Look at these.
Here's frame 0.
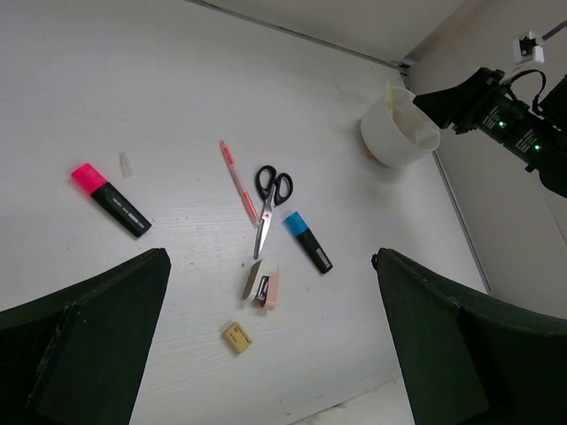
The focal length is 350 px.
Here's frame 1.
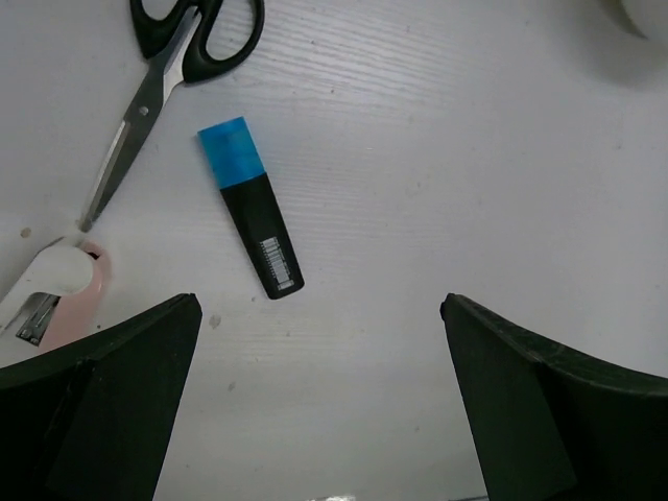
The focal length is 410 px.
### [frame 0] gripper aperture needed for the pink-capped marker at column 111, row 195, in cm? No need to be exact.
3

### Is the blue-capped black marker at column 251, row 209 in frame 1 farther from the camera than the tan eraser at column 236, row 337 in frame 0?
no

